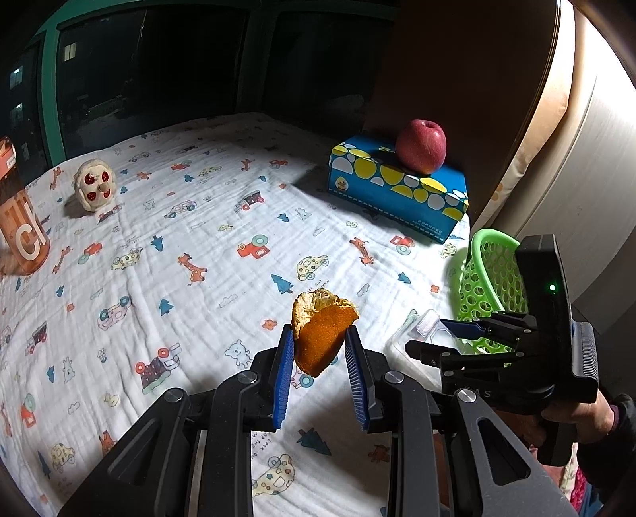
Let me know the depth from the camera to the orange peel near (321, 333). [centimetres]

Roughly 11.9 cm from the viewpoint.

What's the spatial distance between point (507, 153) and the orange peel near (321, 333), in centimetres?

My estimate is 47.9 cm.

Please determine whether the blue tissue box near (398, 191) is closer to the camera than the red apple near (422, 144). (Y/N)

N

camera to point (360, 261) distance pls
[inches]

12.0 in.

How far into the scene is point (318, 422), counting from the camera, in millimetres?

About 172 mm.

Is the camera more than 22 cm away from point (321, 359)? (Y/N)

N

